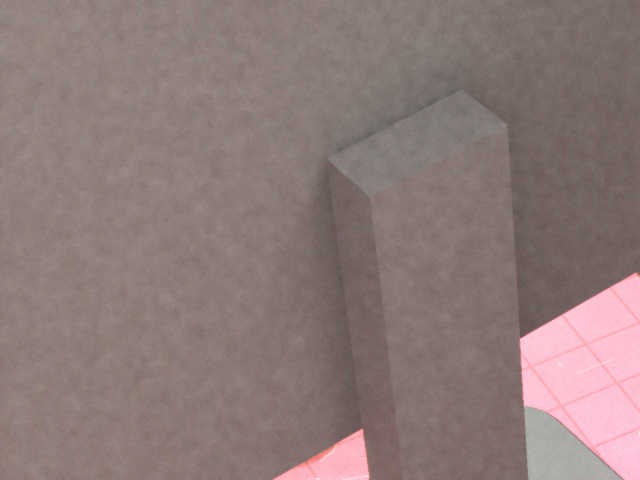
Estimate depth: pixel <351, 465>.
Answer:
97.1 centimeters
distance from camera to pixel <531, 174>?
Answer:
76.1 centimeters
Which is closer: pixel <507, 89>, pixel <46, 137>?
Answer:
pixel <46, 137>
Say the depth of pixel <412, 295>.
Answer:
71.6 centimeters
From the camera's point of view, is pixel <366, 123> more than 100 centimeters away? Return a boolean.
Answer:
false
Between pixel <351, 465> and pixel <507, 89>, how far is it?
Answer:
29.0 centimeters
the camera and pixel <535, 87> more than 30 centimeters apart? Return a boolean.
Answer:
true
